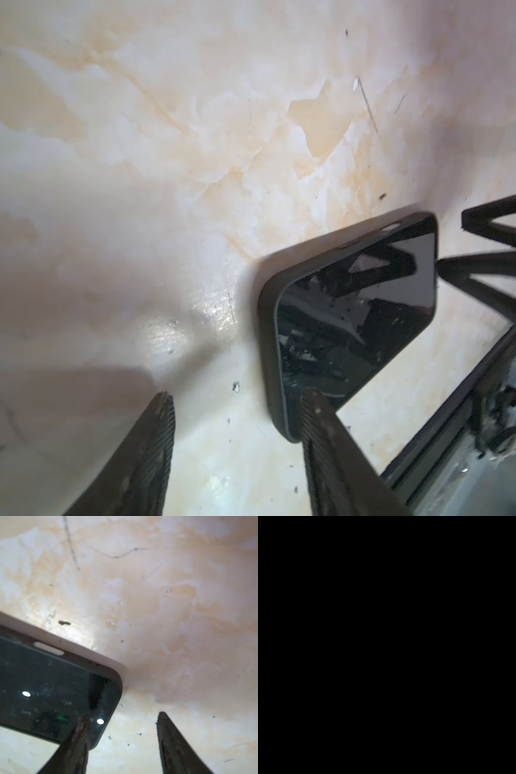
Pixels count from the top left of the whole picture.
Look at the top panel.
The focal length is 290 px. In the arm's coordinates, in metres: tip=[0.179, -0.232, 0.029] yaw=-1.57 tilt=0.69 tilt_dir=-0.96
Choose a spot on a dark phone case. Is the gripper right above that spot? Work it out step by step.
Dark phone case: at (268, 348)
Spot straight below the gripper: (203, 384)
Offset right in the image ~ 0.027 m
Offset up in the image ~ 0.010 m
Image right, in the arm's axes = (cos(yaw), sin(yaw)) = (cos(-1.57), sin(-1.57)) = (0.001, -1.000)
Image up, in the arm's axes = (-sin(yaw), cos(yaw)) = (1.000, 0.001)
Move = offset right * image right + offset up * image up = 0.027 * (0.001, -1.000) + 0.010 * (1.000, 0.001) = (0.010, -0.027) m
New position = tip + move = (0.179, -0.232) + (0.010, -0.027) = (0.189, -0.259) m
Distance to move = sqrt(0.010**2 + (-0.027)**2) = 0.029 m
Lined up (within 0.02 m)? 0.029 >= 0.02, so no
